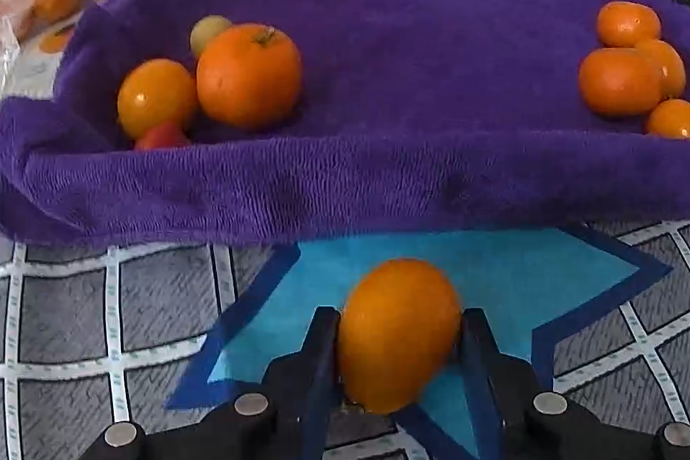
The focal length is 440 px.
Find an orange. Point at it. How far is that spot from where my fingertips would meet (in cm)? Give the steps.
Where the fingertips would meet: pixel (397, 323), depth: about 13.1 cm
Orange: pixel (398, 333), depth: about 10.1 cm
Forward = object depth - fingertip depth = 10.1 - 13.1 = -3.0 cm
Right of the fingertips: about 0.0 cm
Down from the fingertips: about -0.5 cm
Straight-line distance = sqrt(forward^2 + right^2 + down^2) = sqrt((-3.0)^2 + 0.0^2 + (-0.5)^2) = 3.0 cm
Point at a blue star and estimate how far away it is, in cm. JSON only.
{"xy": [520, 271], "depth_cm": 14.3}
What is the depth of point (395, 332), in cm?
10.1
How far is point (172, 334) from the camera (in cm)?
11.8
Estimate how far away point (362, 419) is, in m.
0.11
